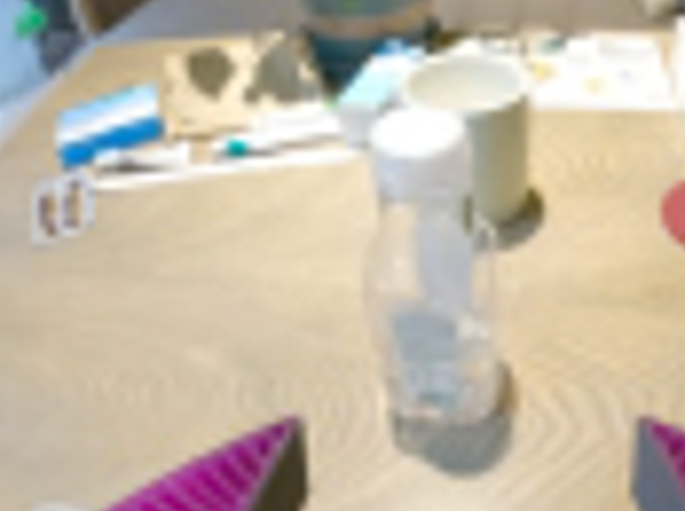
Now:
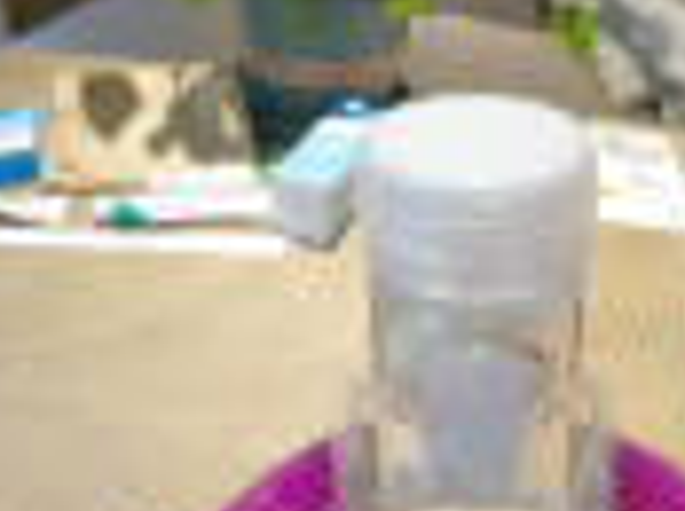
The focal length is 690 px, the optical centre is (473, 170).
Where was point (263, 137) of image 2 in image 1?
[330, 77]
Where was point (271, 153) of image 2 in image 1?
[337, 87]
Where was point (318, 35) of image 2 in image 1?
out of view
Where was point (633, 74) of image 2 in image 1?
out of view
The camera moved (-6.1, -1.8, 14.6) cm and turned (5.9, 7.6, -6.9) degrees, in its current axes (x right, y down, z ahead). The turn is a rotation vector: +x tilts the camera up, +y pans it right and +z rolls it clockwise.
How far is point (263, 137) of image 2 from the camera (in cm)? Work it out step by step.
Match in image 1: (330, 77)
Lens distortion: too large to triangulate
Estimated depth ≈ 47.9 cm
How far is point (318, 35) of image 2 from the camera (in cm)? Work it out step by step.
Match in image 1: out of view, so can't triangulate
Estimated depth ≈ 45.5 cm
